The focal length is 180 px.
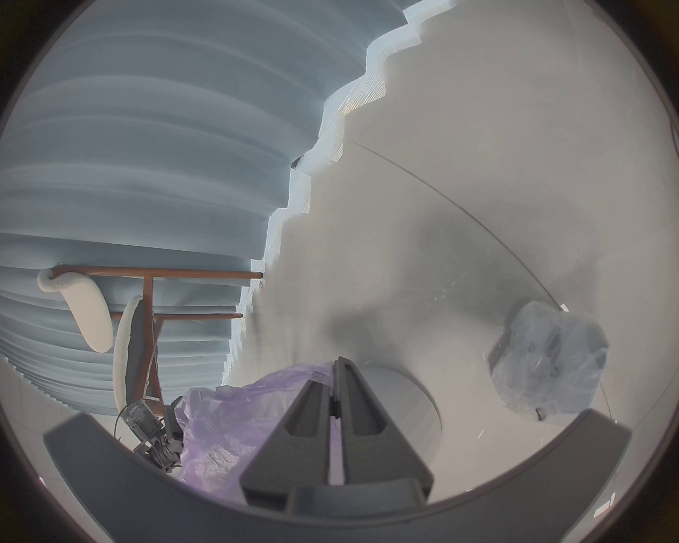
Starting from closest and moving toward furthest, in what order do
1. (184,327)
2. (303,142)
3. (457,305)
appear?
(457,305)
(303,142)
(184,327)

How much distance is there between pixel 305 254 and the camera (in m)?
0.417

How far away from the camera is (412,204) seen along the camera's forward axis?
22.6cm

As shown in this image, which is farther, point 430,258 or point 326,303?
point 326,303

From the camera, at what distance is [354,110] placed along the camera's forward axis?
1.035ft

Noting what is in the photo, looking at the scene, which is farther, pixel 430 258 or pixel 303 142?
pixel 303 142

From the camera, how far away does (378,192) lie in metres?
0.269

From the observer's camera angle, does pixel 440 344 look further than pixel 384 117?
No

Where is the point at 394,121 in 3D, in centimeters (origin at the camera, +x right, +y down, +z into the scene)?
(9.2, -24.9, 24.4)

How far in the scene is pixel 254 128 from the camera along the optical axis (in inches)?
12.25

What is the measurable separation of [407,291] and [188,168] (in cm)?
47.2

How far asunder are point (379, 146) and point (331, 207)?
0.146 metres

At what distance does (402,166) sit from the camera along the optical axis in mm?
237

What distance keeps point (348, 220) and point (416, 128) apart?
7.27 inches

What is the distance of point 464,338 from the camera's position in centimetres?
16.9

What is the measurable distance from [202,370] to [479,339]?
1.528 m

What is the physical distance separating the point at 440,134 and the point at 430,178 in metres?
0.069

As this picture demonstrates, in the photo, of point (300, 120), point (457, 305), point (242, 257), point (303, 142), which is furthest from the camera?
point (242, 257)

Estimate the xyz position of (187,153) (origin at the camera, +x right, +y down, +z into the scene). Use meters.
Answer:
(-0.320, -0.251, 0.276)

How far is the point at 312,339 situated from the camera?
0.383 m

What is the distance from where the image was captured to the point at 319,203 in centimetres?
38.6

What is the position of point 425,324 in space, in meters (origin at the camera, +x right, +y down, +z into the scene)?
(0.106, 0.064, 0.206)

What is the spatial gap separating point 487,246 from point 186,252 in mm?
708
